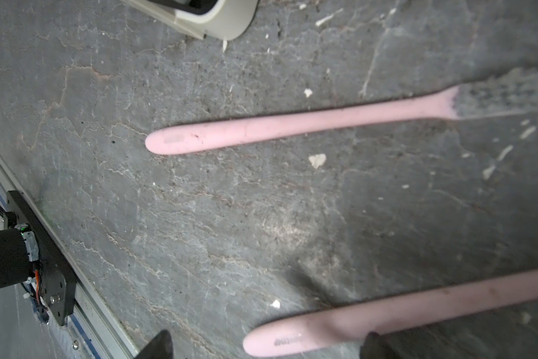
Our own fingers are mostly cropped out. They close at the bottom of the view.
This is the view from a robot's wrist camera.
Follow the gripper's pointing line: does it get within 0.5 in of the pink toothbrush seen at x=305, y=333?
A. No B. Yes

A.

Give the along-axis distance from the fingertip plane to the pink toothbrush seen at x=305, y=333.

18 mm

